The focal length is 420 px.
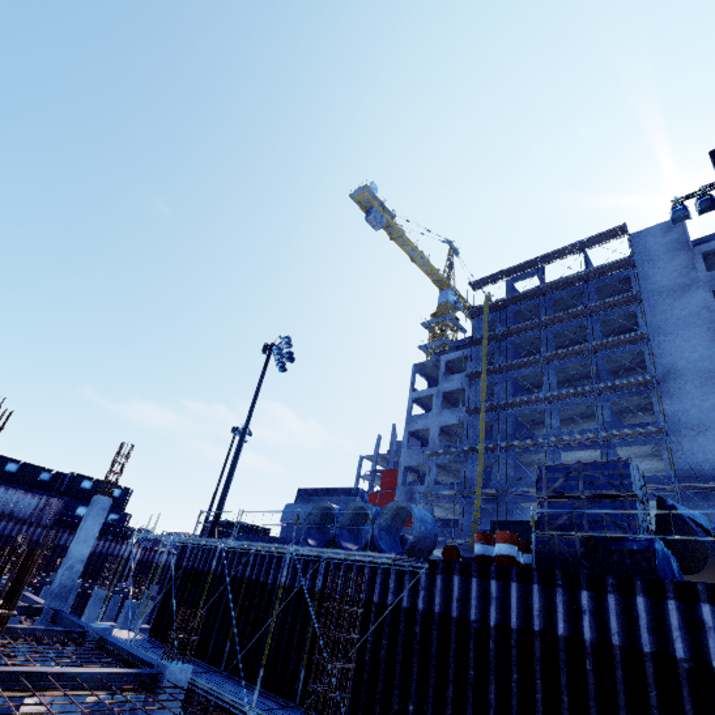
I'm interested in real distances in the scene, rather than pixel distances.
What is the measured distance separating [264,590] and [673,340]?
34.0 metres

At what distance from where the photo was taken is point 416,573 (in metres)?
11.2

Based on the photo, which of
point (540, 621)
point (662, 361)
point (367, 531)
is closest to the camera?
point (540, 621)

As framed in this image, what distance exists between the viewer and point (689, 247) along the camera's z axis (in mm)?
34487

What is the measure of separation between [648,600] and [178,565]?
746 inches

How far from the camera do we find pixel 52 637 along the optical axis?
39.1 ft

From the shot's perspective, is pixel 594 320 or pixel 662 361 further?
pixel 594 320

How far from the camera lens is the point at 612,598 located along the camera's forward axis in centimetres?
796

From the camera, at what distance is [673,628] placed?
7169 mm

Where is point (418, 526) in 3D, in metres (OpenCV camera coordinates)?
(1.89, 5.12, 12.43)

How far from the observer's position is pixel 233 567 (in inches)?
647

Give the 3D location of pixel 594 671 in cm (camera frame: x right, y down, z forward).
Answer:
(452, 599, 763)

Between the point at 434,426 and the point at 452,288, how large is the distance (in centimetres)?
3470

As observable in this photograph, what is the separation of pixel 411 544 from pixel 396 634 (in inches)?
92.0

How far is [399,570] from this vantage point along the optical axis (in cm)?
1153

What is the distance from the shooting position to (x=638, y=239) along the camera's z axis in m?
38.1

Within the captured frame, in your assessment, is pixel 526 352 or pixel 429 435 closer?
pixel 526 352

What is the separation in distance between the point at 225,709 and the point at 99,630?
481cm

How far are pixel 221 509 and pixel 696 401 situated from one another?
3207 cm

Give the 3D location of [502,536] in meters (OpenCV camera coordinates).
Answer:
(3.81, 4.68, 10.63)

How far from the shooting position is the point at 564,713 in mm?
7610

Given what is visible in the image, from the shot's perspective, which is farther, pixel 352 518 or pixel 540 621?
pixel 352 518

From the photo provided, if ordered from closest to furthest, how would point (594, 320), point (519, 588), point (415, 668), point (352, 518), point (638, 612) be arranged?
point (638, 612) → point (519, 588) → point (415, 668) → point (352, 518) → point (594, 320)
